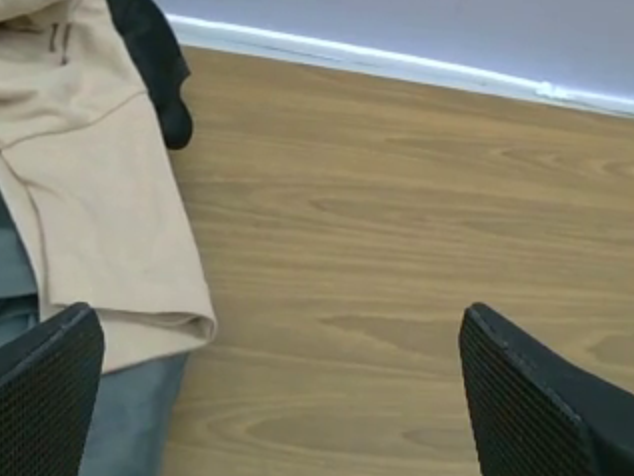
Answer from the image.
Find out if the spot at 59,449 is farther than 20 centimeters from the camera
no
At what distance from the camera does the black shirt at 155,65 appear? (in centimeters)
48.4
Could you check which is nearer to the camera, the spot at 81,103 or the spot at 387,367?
spot at 81,103
